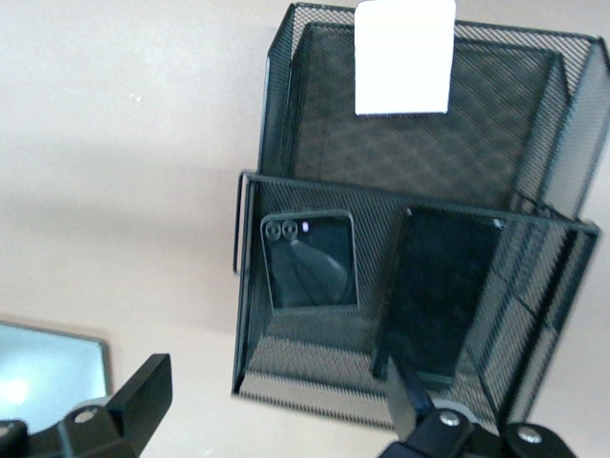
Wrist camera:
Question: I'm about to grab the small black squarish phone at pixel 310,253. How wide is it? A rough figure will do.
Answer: Approximately 74 mm.

